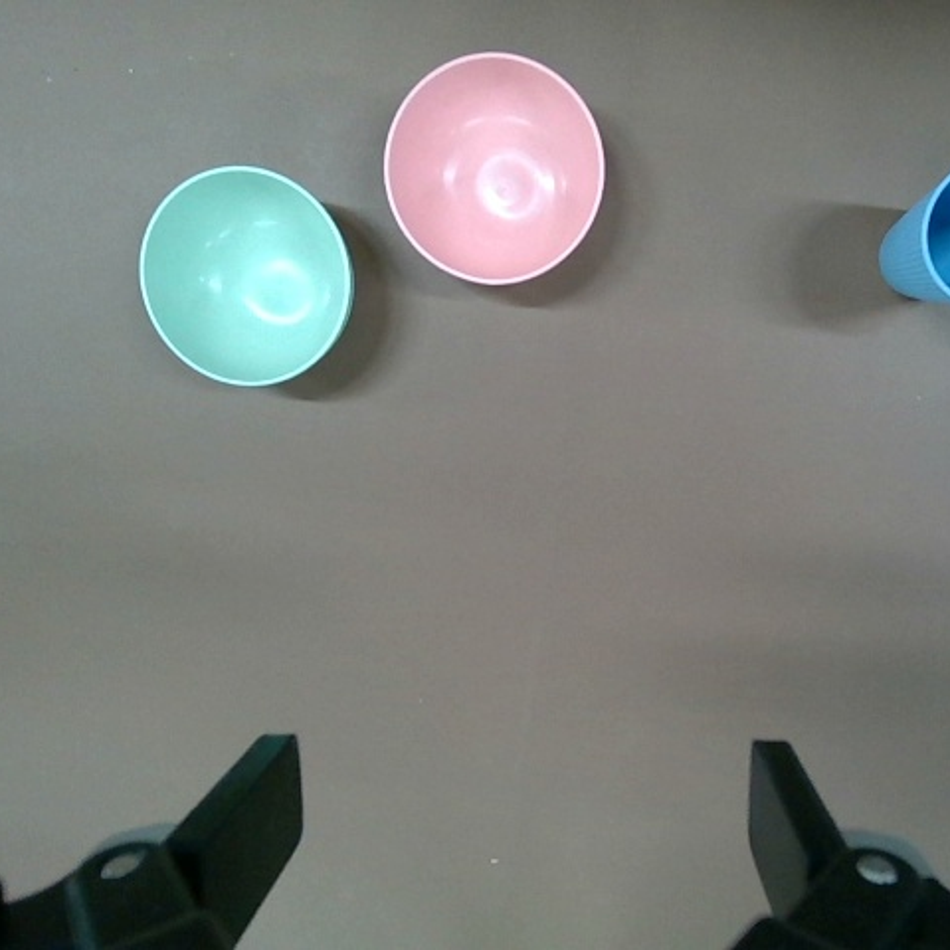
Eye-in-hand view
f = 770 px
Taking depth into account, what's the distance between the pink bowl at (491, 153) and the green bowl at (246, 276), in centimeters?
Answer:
~18.8 cm.
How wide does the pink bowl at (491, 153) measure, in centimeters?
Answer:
~13.5 cm.
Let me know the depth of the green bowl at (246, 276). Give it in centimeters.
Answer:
~52.5 cm.
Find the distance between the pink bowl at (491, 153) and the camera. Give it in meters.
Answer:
~0.505 m.
